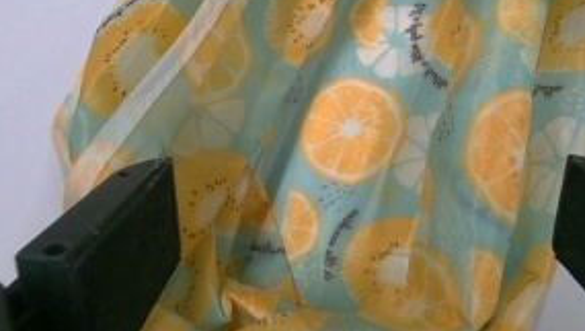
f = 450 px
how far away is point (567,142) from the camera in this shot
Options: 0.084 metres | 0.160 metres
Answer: 0.160 metres
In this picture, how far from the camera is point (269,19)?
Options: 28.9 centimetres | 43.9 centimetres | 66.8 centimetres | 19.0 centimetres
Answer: 19.0 centimetres
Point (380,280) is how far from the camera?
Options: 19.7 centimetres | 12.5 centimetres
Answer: 19.7 centimetres
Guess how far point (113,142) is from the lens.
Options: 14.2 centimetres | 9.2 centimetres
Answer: 14.2 centimetres
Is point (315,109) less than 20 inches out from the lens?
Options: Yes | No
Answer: Yes
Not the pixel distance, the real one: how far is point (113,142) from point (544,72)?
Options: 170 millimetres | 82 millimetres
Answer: 170 millimetres
